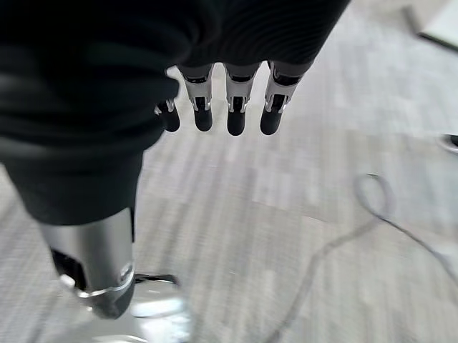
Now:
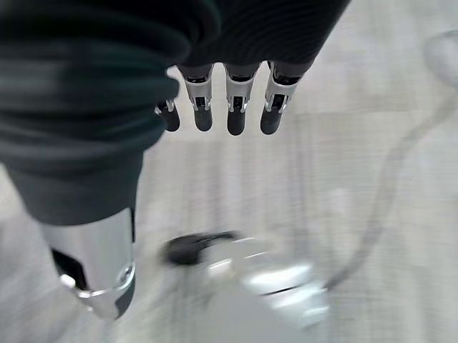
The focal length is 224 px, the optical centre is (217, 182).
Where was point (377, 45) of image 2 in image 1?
[320, 171]
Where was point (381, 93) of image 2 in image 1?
[317, 205]
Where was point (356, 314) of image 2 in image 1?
out of view
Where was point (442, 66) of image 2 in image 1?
[366, 198]
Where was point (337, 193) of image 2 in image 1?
[267, 273]
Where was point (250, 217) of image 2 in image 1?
[191, 275]
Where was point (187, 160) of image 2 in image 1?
[156, 213]
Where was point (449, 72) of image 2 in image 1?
[371, 203]
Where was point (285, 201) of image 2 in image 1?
[224, 269]
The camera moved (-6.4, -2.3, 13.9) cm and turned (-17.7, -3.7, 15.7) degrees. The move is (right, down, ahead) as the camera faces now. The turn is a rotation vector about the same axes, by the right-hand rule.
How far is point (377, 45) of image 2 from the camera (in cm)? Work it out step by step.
In image 1: (320, 171)
Lens distortion: small
With the camera's turn undone = (320, 171) rotated by (17.7, 3.7, -15.7) degrees = (330, 63)
Shift in x = 330 - 377 = -47 px
Pixels from centre = 330 - 217 = 113 px
Depth = (focal length * move right - pixels from centre * move ahead) / shift = (224 * (-6.4) - 113 * 13.9) / (-47) = (-1433.6 - 1570.7) / (-47) = -3004.3 / (-47) = 63.9 cm
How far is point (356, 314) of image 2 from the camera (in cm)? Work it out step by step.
In image 1: out of view, so can't triangulate
Estimated depth: about 49.4 cm
